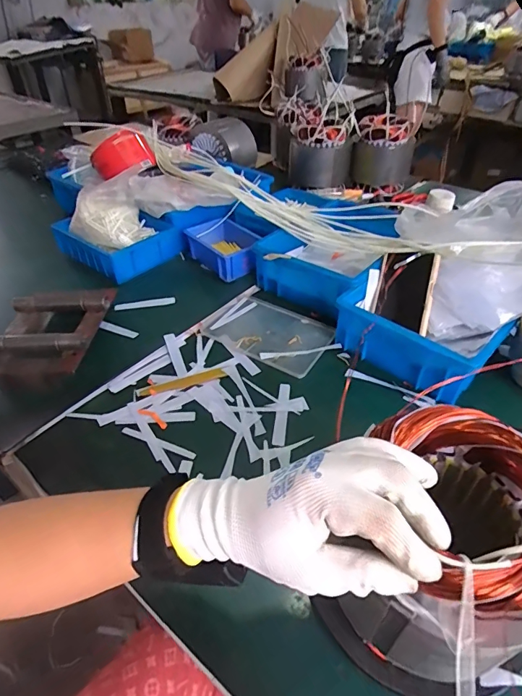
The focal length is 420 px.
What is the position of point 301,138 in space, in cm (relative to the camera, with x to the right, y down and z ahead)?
(9.7, -50.8, 102.1)

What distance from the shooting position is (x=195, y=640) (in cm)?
35.5

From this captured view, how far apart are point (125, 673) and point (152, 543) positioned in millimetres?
364

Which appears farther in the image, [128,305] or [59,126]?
[59,126]

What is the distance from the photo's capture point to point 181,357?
24.45 inches

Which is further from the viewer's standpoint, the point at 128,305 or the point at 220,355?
the point at 128,305

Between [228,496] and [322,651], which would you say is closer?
[228,496]

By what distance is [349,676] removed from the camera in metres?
0.332

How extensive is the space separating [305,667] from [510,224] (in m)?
0.597

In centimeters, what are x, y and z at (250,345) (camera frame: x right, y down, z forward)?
(-1.6, -0.4, 62.9)

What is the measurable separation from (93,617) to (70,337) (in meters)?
0.833

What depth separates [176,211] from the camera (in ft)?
2.610

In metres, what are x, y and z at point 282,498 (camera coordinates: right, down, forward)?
(0.012, 0.085, 0.238)

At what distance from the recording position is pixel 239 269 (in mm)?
756

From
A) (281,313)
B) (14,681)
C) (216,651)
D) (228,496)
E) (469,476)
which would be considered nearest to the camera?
(228,496)

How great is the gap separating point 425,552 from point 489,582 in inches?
1.60

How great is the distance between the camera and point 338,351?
0.620 metres

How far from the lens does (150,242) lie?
76.6 centimetres

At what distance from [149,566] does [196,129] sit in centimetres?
114.5

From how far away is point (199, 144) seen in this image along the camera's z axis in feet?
3.559

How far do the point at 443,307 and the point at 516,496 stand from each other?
0.325 meters

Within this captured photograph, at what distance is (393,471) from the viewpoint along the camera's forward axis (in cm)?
23.5

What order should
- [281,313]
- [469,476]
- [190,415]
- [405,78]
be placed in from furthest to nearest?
[405,78]
[281,313]
[190,415]
[469,476]
